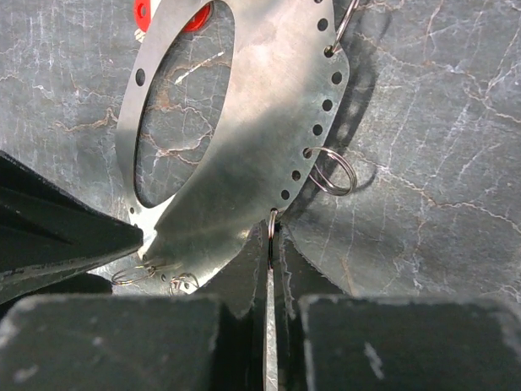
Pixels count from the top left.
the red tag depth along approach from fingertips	11 cm
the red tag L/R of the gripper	Left
